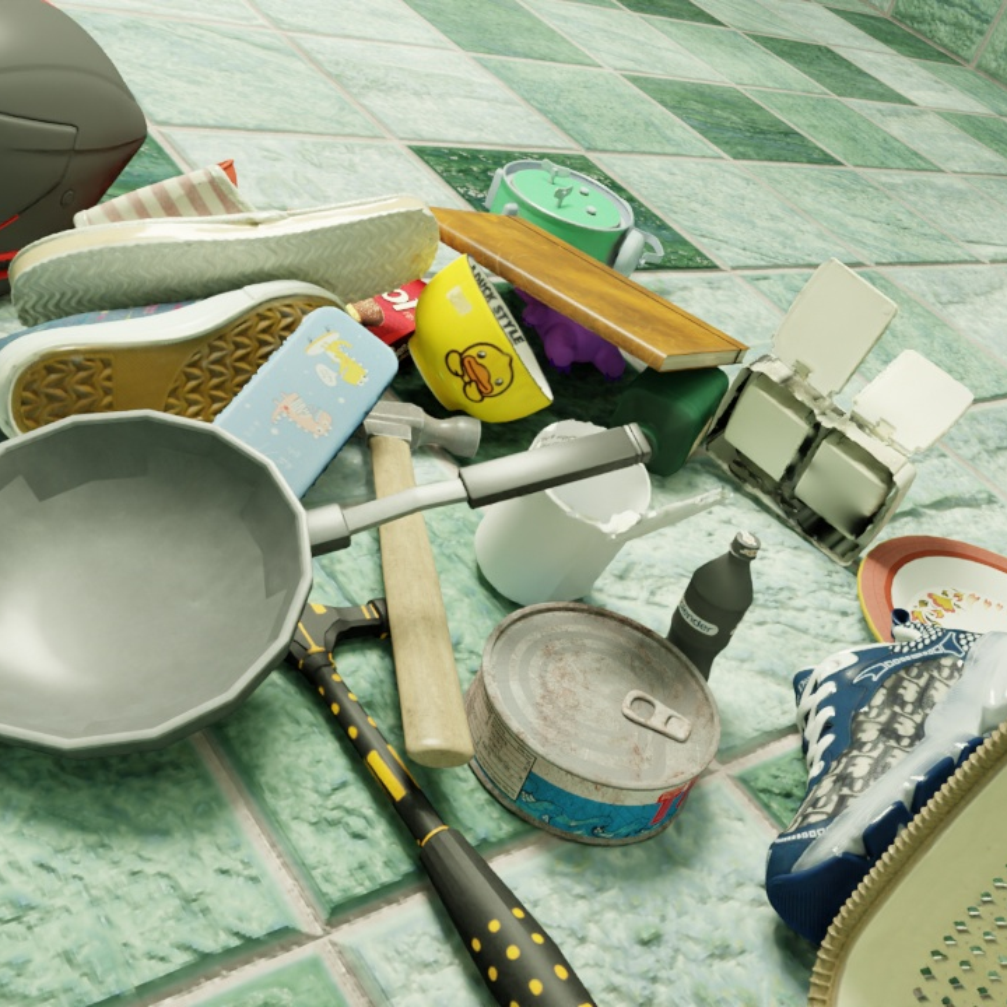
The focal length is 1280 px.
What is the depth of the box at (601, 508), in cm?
72.2
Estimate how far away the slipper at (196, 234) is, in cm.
80.4
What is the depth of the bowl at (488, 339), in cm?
88.4
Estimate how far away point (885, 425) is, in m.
0.860
